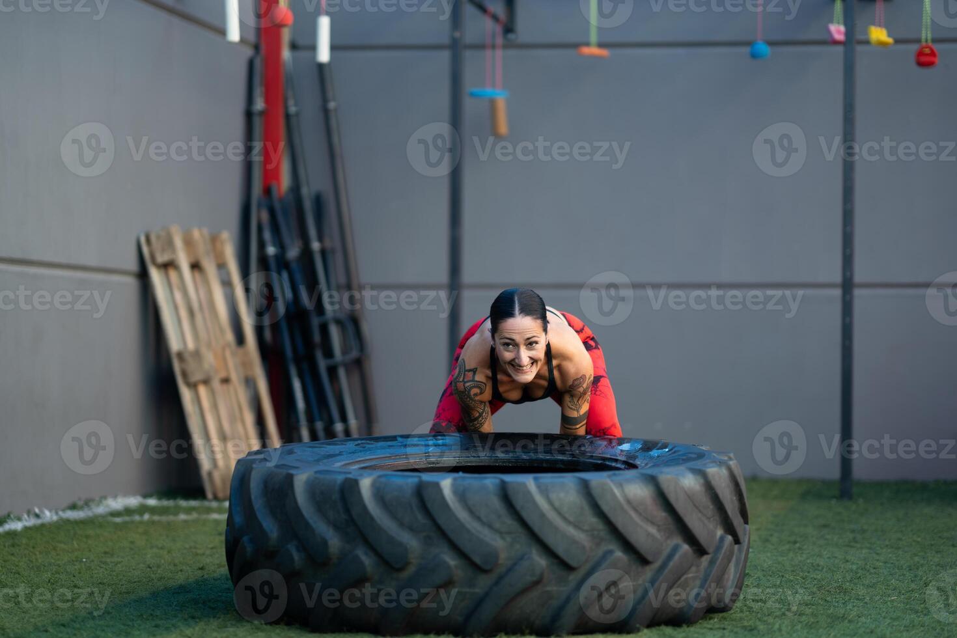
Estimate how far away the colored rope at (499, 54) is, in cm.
1081.2
